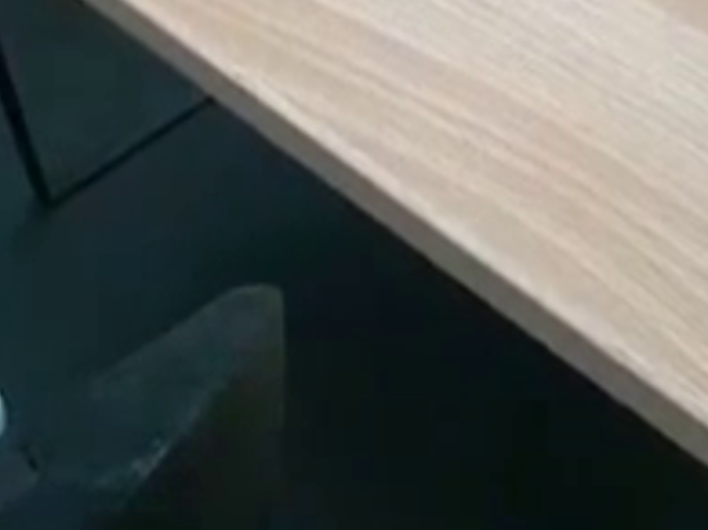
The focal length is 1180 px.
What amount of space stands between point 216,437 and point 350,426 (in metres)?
0.299

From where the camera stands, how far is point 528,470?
1.217 feet

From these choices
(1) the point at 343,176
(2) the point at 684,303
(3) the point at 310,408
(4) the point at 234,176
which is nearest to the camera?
(2) the point at 684,303

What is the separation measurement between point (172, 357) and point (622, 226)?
0.166 meters

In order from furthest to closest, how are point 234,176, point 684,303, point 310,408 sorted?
point 234,176 > point 310,408 > point 684,303

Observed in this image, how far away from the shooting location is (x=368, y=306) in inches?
16.18

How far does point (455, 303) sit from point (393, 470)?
6.5cm

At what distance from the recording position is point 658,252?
0.774 ft

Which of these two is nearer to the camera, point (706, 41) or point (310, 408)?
point (706, 41)

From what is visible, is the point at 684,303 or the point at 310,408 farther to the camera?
the point at 310,408

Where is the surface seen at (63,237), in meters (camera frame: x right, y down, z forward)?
(-0.104, -0.011, 0.434)

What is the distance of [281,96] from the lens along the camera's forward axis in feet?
0.878

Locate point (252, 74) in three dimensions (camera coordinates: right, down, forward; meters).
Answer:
(-0.023, -0.044, 0.272)

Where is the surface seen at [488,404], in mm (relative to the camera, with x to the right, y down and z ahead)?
(44, 44, 385)

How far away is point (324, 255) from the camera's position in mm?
425

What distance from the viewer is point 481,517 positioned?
36.2 centimetres

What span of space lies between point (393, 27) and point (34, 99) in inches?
9.45

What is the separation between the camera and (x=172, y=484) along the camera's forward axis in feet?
0.255

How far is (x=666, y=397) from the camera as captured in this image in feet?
0.714

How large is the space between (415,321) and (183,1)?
157 mm

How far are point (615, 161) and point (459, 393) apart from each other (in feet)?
0.500

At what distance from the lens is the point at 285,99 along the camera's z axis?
0.875ft
